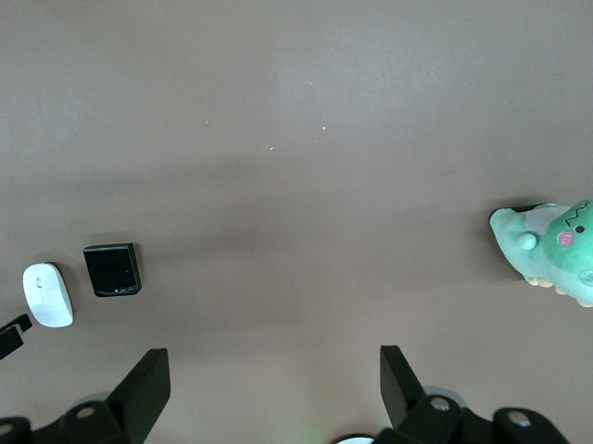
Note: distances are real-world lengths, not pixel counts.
the spot at pixel column 371, row 273 to the spot at pixel column 285, row 103 dist - 291 mm.
the spot at pixel column 456, row 191 camera distance - 539 mm.
the spot at pixel column 285, row 103 depth - 501 mm.
3D distance between the spot at pixel column 256, row 238 and the spot at pixel column 408, row 103 - 297 mm.
camera range to the spot at pixel column 256, row 238 - 555 mm.
more distant of the spot at pixel column 371, row 273 / the spot at pixel column 231, row 95 - The spot at pixel column 371, row 273.
